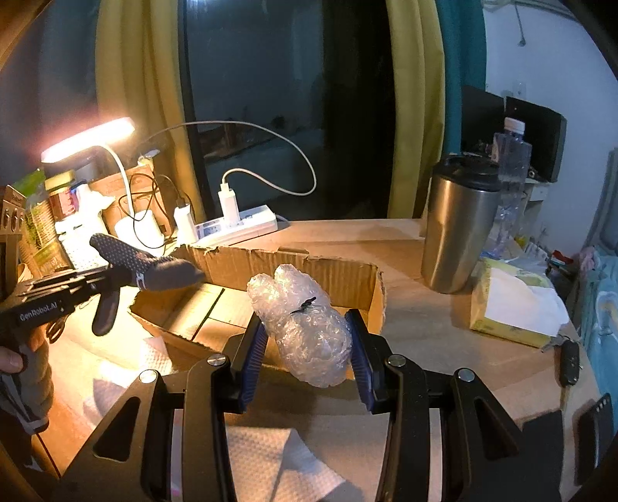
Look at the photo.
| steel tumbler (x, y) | (460, 228) |
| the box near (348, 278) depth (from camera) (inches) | 9.9 |
